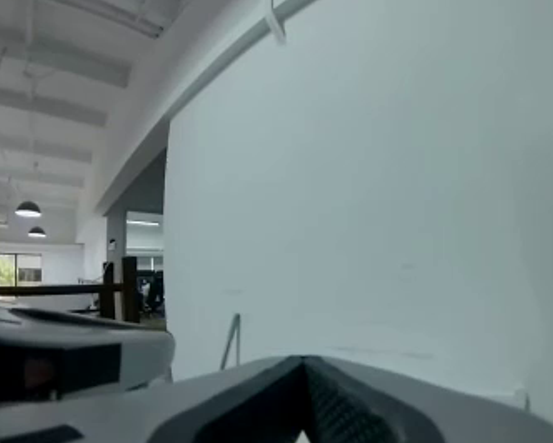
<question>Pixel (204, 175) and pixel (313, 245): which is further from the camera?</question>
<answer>pixel (204, 175)</answer>
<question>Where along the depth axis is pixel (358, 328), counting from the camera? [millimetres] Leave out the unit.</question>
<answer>552</answer>
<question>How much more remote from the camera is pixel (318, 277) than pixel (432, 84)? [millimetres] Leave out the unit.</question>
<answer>181</answer>
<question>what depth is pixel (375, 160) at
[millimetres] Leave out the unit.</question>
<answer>564</answer>
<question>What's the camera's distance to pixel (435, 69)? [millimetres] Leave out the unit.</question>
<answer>466</answer>
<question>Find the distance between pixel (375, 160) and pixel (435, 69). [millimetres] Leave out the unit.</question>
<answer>268</answer>
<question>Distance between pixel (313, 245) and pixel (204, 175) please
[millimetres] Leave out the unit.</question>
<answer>710</answer>
